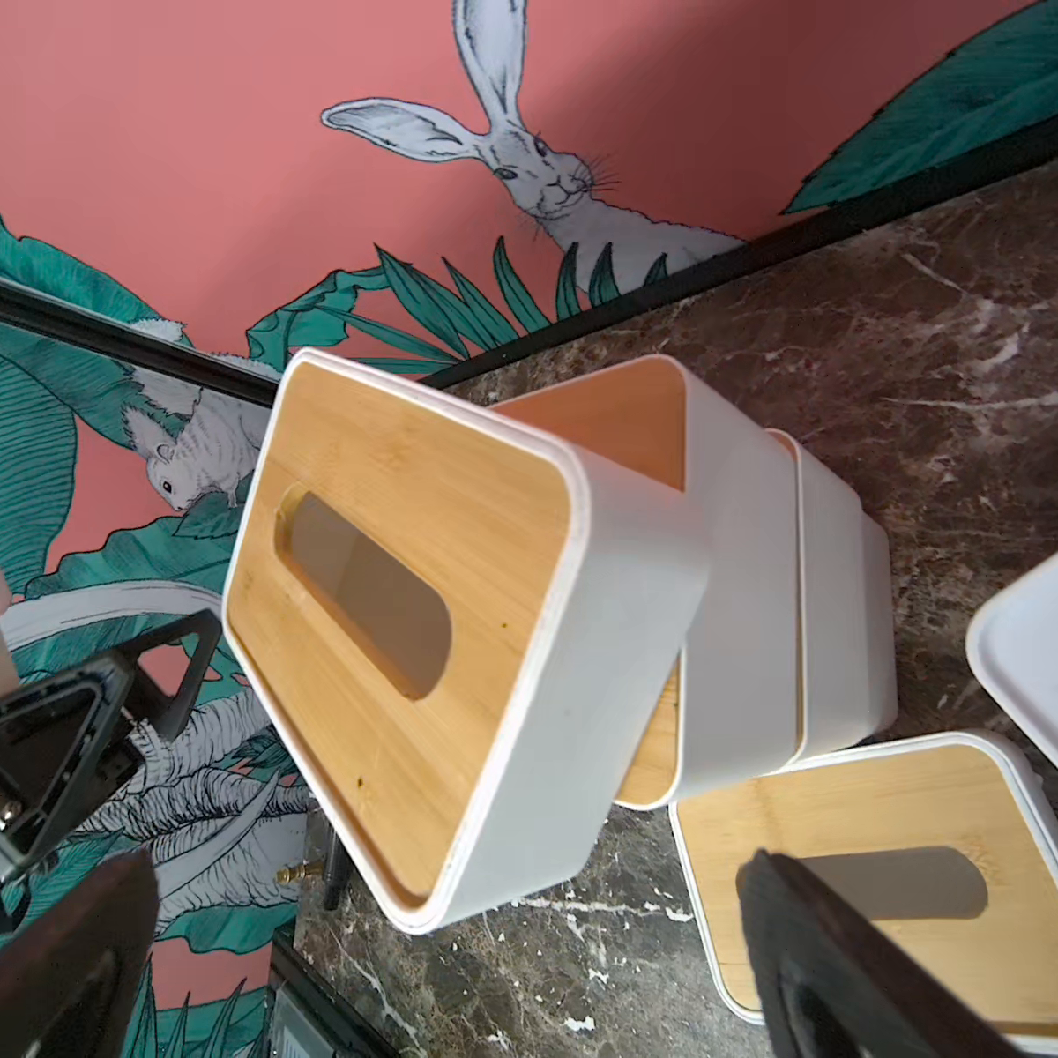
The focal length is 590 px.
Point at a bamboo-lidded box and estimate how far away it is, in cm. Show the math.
Pixel: (464, 578)
Endpoints: (353, 857), (516, 422)
Size in pixels = √((516 − 353)² + (857 − 422)²) = 465 px
Actual size ≈ 11.8 cm
Depth = focal length × actual size / size in pixels = 590 × 11.8 / 465 = 15.0 cm
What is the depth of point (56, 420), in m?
0.708
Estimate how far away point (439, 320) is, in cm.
64.7
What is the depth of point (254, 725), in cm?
84.2
